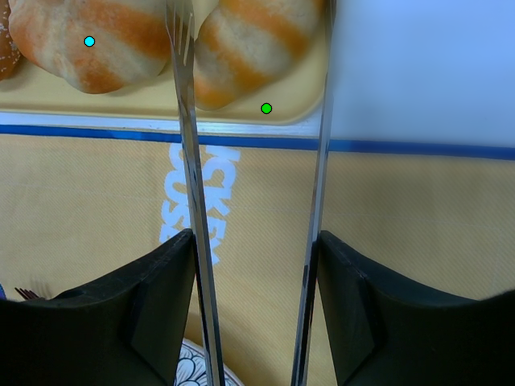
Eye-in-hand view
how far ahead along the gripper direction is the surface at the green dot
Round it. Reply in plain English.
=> Around 4 in to go.
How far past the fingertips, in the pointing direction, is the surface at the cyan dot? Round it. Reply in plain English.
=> The surface at the cyan dot: 4 in.
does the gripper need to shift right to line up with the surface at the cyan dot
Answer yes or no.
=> no
